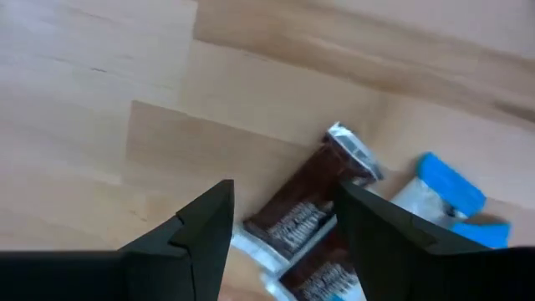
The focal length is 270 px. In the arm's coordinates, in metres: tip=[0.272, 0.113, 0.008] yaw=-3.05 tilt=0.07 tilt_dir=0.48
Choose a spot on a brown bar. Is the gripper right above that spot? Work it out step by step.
Brown bar: at (303, 210)
Going straight down, the gripper lands at: (292, 183)
Error right in the picture ≈ 0.005 m
Error up in the picture ≈ -0.011 m
Picture right, in the arm's axes = (cos(yaw), sin(yaw)) = (cos(-3.05), sin(-3.05)) = (-0.996, -0.091)
Picture up, in the arm's axes = (-sin(yaw), cos(yaw)) = (0.091, -0.996)
Move = error right × picture right + error up × picture up = 0.005 × (-0.996, -0.091) + (-0.011) × (0.091, -0.996) = (-0.006, 0.011) m
Goal = tip + move = (0.272, 0.113) + (-0.006, 0.011) = (0.266, 0.124) m
Length of the move = √((-0.006)² + 0.011²) = 0.013 m
Lined up (within 0.02 m)? 0.013 < 0.02, so yes
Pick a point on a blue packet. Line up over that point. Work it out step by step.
Blue packet: at (449, 190)
Going straight down, the gripper lands at: (292, 183)
Error right in the picture ≈ 0.067 m
Error up in the picture ≈ -0.002 m
Picture right, in the arm's axes = (cos(yaw), sin(yaw)) = (cos(-3.05), sin(-3.05)) = (-0.996, -0.091)
Picture up, in the arm's axes = (-sin(yaw), cos(yaw)) = (0.091, -0.996)
Move = error right × picture right + error up × picture up = 0.067 × (-0.996, -0.091) + (-0.002) × (0.091, -0.996) = (-0.067, -0.004) m
Goal = tip + move = (0.272, 0.113) + (-0.067, -0.004) = (0.205, 0.109) m
Length of the move = √((-0.067)² + (-0.004)²) = 0.067 m
Already lined up (within 0.02 m)? 0.067 ≥ 0.02, so no
